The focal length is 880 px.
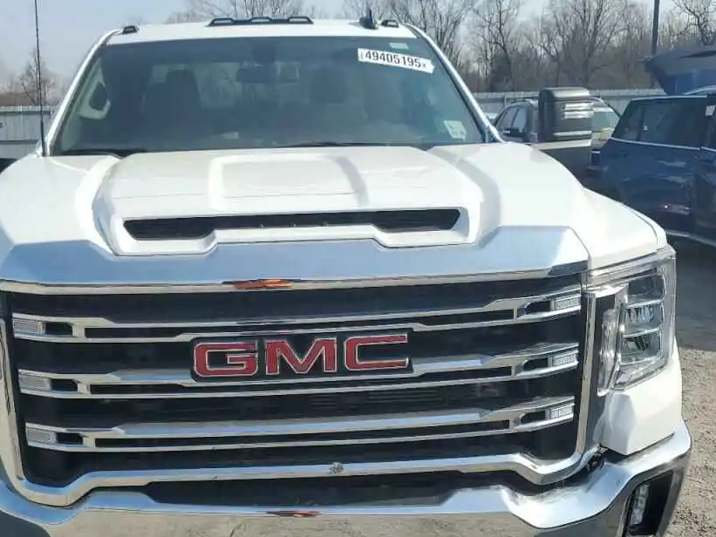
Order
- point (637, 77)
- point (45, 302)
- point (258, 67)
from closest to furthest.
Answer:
point (45, 302), point (258, 67), point (637, 77)

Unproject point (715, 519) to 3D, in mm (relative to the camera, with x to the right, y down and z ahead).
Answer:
(1474, 1040, 3705)

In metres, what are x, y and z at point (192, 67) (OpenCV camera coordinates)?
(-0.73, -0.88, 3.87)

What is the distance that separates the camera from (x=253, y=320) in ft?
6.95

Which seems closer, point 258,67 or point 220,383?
point 220,383

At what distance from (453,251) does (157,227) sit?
773 millimetres

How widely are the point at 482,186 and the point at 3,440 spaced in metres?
1.51

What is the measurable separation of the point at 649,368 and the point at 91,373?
4.95ft

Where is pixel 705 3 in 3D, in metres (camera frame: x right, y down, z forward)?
(20.36, -15.49, 54.56)

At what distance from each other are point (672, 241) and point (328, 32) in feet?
22.6

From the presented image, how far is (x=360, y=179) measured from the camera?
8.68 ft

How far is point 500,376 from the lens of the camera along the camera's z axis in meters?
2.25

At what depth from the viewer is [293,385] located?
7.11 feet

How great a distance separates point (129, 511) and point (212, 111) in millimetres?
2001

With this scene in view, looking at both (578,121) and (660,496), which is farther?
(578,121)

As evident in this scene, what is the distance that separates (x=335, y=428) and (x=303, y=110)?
1.87 metres

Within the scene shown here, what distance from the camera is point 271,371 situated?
7.04 feet

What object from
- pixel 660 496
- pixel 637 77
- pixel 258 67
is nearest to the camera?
pixel 660 496

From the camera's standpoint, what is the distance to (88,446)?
2147 mm

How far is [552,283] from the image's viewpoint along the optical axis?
225 centimetres

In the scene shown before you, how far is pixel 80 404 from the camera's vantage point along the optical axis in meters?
2.19

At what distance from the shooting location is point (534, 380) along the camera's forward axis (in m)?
2.31

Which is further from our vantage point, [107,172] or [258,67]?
[258,67]
